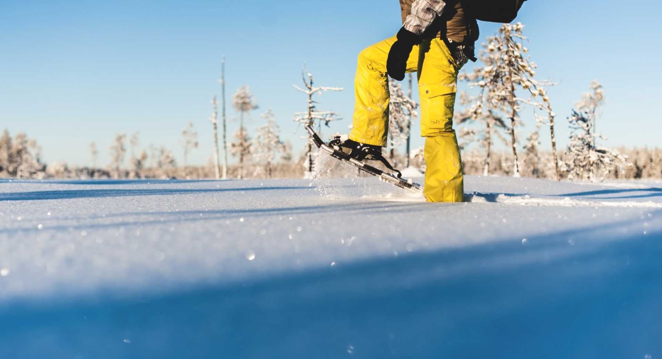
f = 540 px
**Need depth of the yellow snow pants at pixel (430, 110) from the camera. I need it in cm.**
259.8 centimetres

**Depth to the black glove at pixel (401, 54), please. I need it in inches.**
100.7 inches

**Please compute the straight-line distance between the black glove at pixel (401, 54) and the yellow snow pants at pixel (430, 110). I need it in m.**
0.306 metres

